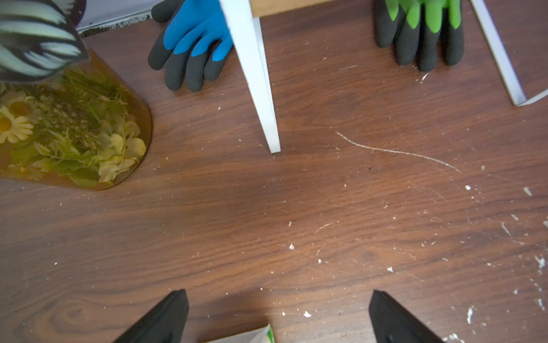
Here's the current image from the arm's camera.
| the amber vase at (74, 133) or the blue glove at (193, 44) in front | The amber vase |
| closer to viewer the surface at (488, 270) vs the green glove at (421, 32) | The surface at (488, 270) |
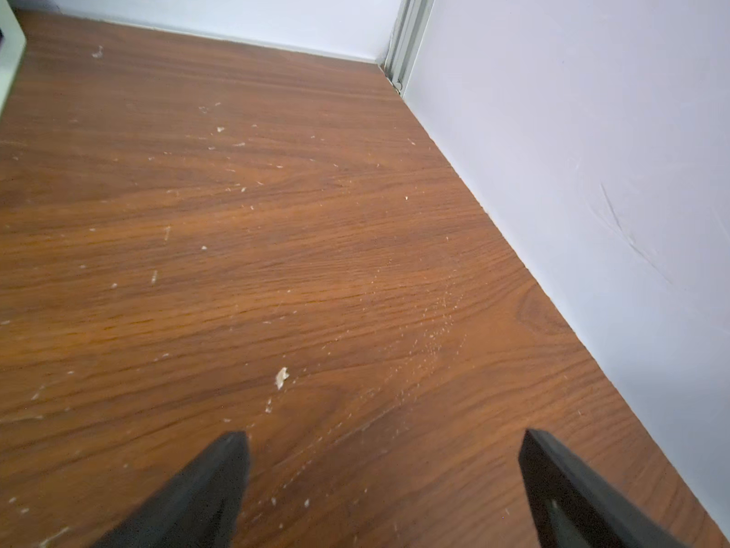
| the surface at (503, 380) or the surface at (461, 237) in front | The surface at (503, 380) |
| closer to viewer the surface at (593, 424) vs the surface at (560, 244) | The surface at (593, 424) |
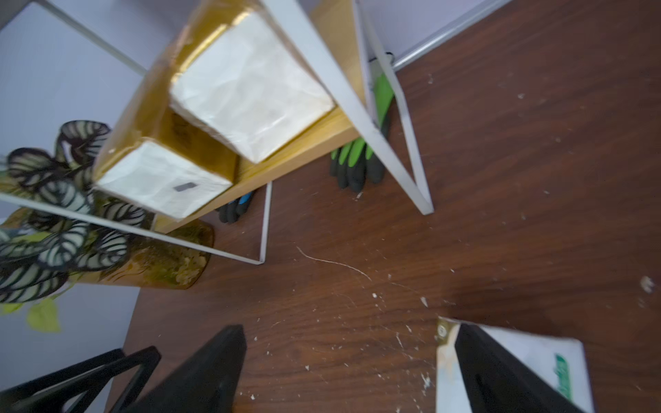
| the white box at (565, 360) or the surface at (297, 352) in front | The white box at (565, 360) |
| closer to viewer the surface at (317, 117) vs the surface at (499, 71) | The surface at (317, 117) |
